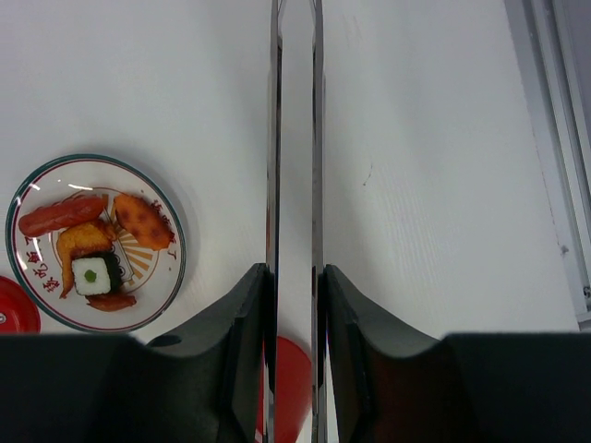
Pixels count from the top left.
Q: If something struck the red lid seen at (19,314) on its right as seen in the photo, would the red lid move toward the edge or the middle of the frame?
A: the edge
Q: Suppose I mirror this picture across its vertical axis. Would the red lid then appear on the right or left?
A: right
